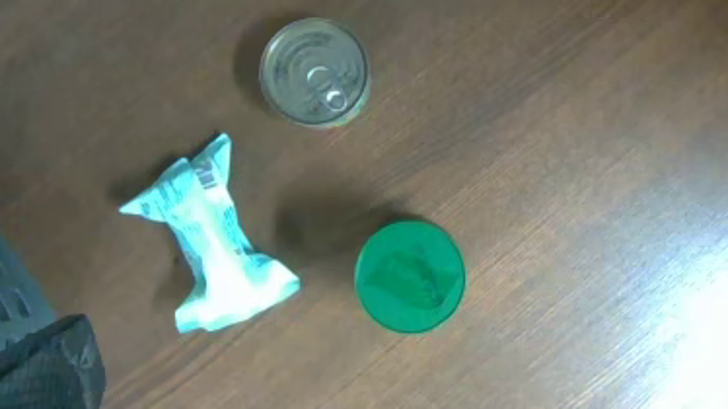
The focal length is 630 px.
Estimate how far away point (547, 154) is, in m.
0.464
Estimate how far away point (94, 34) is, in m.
0.472
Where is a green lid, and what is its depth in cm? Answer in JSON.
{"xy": [413, 271], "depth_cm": 37.0}
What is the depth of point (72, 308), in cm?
44.5
